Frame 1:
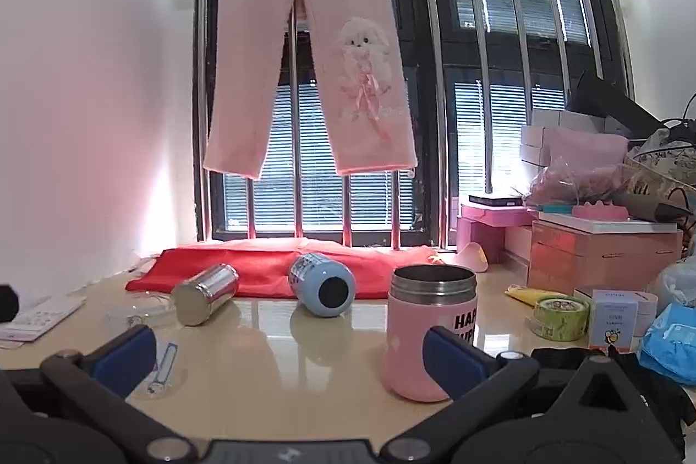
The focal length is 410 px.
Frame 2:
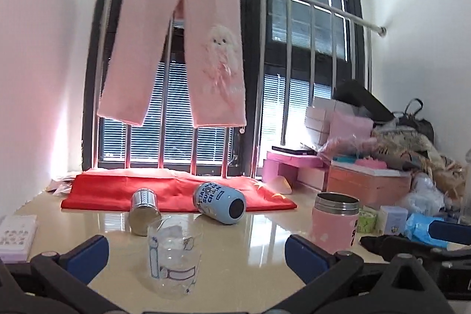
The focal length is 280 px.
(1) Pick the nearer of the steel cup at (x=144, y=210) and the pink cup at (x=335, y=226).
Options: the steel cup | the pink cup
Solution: the pink cup
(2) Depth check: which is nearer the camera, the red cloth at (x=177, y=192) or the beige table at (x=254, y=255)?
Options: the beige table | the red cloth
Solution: the beige table
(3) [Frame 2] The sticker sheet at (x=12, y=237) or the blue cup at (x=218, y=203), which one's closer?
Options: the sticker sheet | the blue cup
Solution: the sticker sheet
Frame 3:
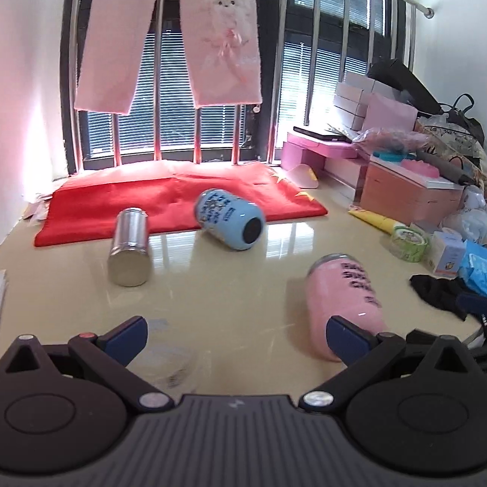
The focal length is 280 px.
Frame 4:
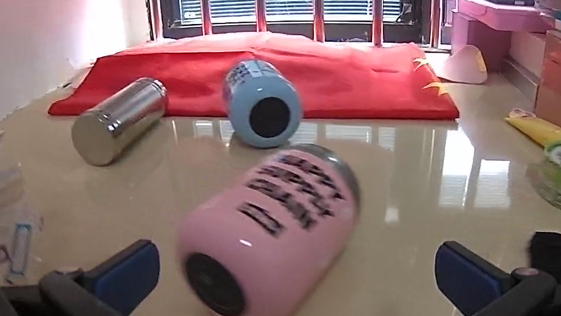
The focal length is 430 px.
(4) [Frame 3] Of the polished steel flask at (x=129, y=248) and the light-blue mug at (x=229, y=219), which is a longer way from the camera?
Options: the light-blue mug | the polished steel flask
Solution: the light-blue mug
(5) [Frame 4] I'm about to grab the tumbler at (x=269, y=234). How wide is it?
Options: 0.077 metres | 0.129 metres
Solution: 0.077 metres
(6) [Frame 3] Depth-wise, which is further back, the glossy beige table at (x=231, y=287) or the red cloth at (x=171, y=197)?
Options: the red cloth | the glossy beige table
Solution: the red cloth
